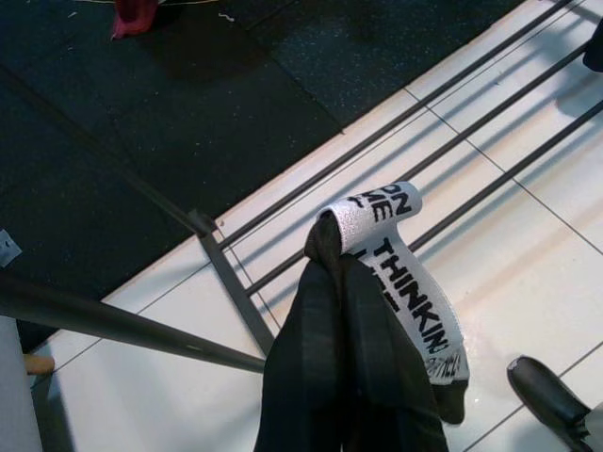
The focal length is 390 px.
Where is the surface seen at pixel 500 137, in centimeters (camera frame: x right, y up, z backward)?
(39.8, 18.0, -77.7)

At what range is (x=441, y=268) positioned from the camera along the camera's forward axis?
69.5cm

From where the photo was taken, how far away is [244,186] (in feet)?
2.779

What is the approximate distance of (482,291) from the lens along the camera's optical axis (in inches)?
26.27

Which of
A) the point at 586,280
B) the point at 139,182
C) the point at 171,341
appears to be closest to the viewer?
the point at 171,341

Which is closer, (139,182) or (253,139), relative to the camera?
(139,182)

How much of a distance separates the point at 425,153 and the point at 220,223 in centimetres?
46.1

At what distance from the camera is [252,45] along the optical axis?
1012 mm

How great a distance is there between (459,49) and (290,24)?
1.438 feet

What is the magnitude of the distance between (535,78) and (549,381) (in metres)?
0.591

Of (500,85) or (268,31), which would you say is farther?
(268,31)

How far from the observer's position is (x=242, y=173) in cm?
86.1

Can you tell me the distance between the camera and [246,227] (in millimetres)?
780

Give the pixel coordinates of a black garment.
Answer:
[350, 378]

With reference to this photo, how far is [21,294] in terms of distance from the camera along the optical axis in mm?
161

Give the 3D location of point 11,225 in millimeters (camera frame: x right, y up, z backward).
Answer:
(-731, 1, -941)

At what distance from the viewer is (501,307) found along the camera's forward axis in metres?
0.651

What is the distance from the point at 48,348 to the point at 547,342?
95.4 cm
